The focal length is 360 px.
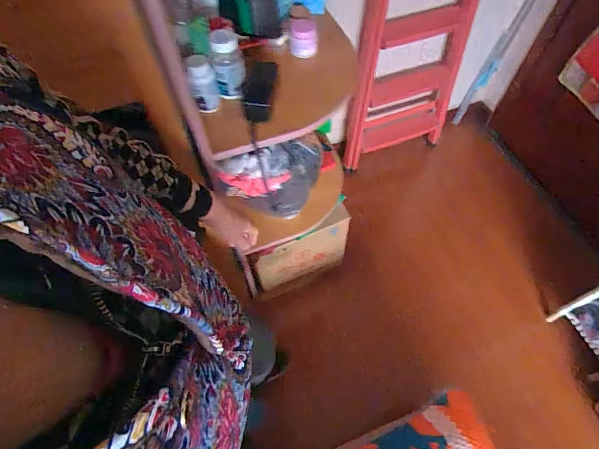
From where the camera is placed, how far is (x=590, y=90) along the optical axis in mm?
1259

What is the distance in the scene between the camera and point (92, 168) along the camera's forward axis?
213 mm

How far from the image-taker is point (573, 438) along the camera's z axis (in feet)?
4.05

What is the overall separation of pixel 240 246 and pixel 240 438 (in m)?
0.41

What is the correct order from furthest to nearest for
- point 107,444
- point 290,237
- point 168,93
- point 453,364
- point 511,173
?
1. point 511,173
2. point 453,364
3. point 290,237
4. point 168,93
5. point 107,444

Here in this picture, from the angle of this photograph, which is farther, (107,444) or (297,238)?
(297,238)

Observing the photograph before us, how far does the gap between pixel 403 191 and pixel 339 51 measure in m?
1.40

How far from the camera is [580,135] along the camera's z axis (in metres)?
1.56

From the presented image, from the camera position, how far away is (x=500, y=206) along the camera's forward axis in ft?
6.18

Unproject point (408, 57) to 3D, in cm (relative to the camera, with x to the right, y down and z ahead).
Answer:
(43.9, -67.0, 144.4)

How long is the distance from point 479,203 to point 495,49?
76.0 centimetres

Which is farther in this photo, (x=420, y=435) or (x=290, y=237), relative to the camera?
(x=290, y=237)

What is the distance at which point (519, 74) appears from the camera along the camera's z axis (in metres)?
1.68

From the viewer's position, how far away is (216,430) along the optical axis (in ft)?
0.85

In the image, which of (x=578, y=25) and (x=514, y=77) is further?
(x=514, y=77)

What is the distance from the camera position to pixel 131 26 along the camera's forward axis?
1.519 feet

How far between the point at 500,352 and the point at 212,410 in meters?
1.65

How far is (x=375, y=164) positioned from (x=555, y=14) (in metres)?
0.99

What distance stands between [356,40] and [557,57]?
94.5cm

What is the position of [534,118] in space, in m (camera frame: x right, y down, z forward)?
(1.138, -0.513, 1.727)

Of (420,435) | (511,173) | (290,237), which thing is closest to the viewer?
(420,435)

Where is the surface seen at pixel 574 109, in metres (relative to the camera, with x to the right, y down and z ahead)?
(1.188, -0.495, 1.537)

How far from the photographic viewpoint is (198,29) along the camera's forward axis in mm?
680
